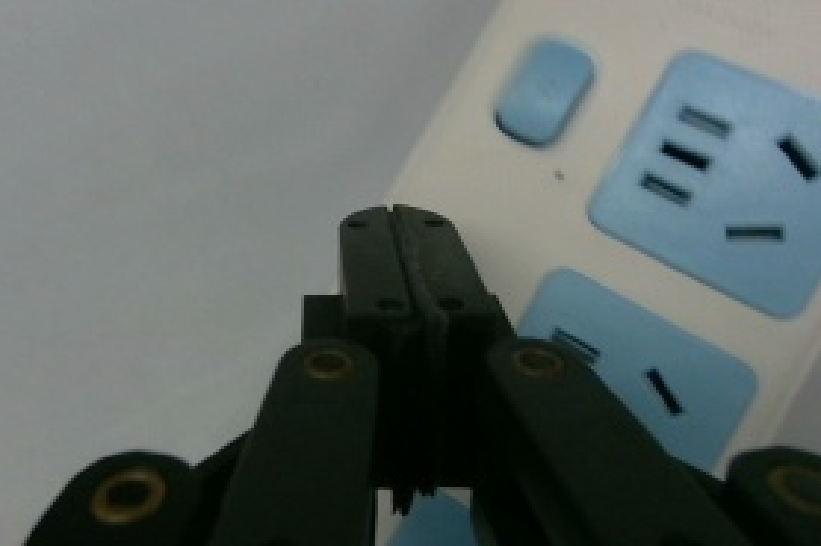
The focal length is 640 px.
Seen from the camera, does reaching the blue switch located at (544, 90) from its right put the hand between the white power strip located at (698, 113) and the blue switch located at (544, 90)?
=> yes
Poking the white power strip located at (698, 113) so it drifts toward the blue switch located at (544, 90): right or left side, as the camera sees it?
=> right
